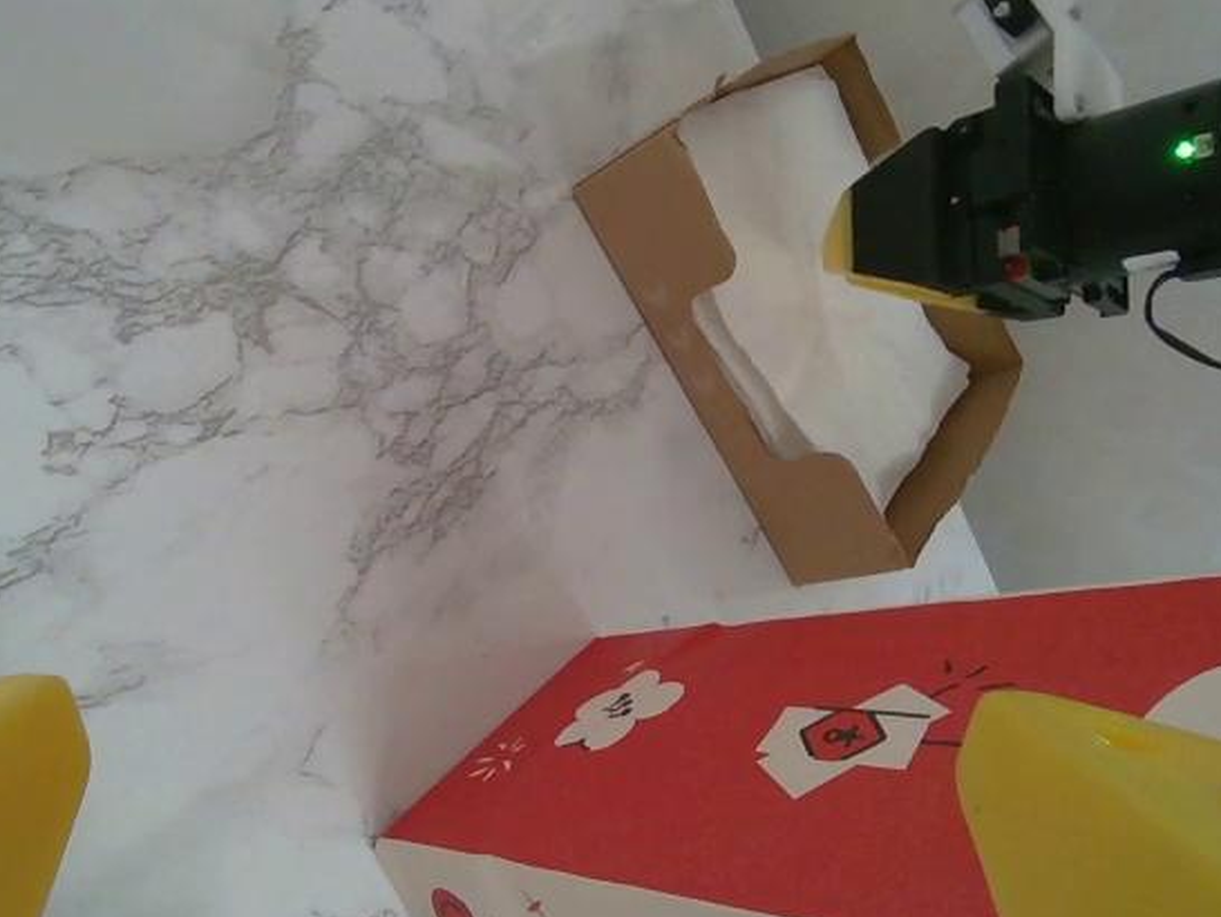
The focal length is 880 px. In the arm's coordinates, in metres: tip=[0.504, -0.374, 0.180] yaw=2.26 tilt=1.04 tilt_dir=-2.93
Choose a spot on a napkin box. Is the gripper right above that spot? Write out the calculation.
Napkin box: at (687, 260)
Where the gripper would land: (117, 750)
Offset right in the picture ≈ 0.173 m
Offset up in the picture ≈ 0.190 m
Picture right, in the arm's axes = (cos(yaw), sin(yaw)) = (cos(2.26), sin(2.26)) = (-0.636, 0.772)
Picture up, in the arm's axes = (-sin(yaw), cos(yaw)) = (-0.772, -0.636)
Move = offset right · picture right + offset up · picture up = 0.173 · (-0.636, 0.772) + 0.190 · (-0.772, -0.636) = (-0.257, 0.013) m
New position = tip + move = (0.504, -0.374) + (-0.257, 0.013) = (0.247, -0.361) m
Length of the move = √((-0.257)² + 0.013²) = 0.257 m
Lined up (within 0.02 m)? 0.257 ≥ 0.02, so no
